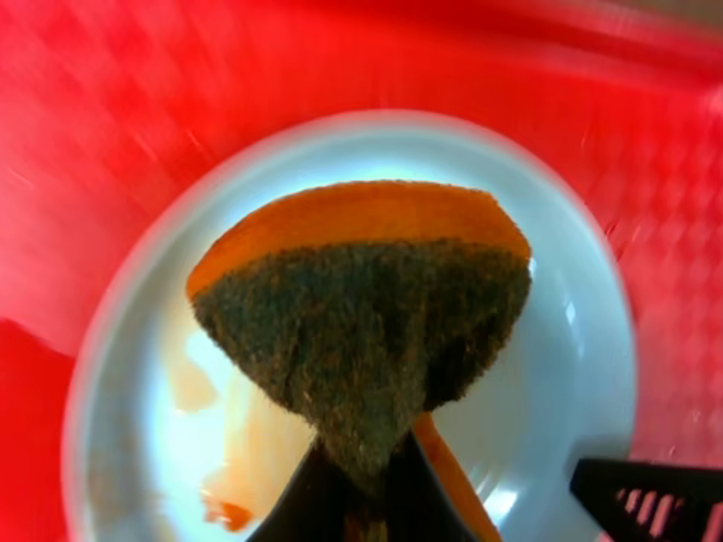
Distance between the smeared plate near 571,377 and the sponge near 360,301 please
About 152 mm.
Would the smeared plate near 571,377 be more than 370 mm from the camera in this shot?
Nope.
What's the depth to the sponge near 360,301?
About 74 mm.
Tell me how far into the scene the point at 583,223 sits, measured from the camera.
About 194 mm.
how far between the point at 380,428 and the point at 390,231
About 31 mm.
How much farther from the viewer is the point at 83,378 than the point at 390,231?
About 68 mm.
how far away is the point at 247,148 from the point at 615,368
About 169 mm.
